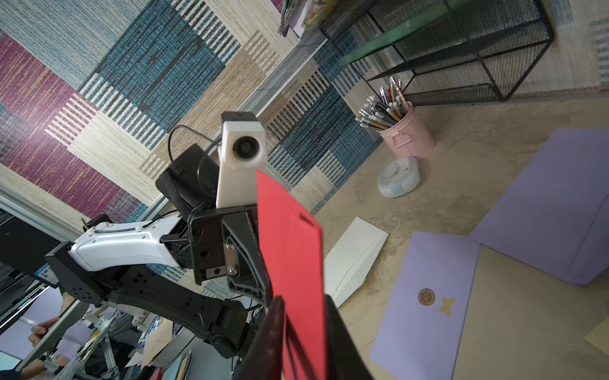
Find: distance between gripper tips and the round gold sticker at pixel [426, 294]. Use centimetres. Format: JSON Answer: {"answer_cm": 32.6}
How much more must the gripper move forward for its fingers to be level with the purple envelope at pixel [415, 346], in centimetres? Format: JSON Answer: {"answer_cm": 11.6}
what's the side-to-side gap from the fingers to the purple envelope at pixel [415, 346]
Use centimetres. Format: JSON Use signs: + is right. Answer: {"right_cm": 16.1}
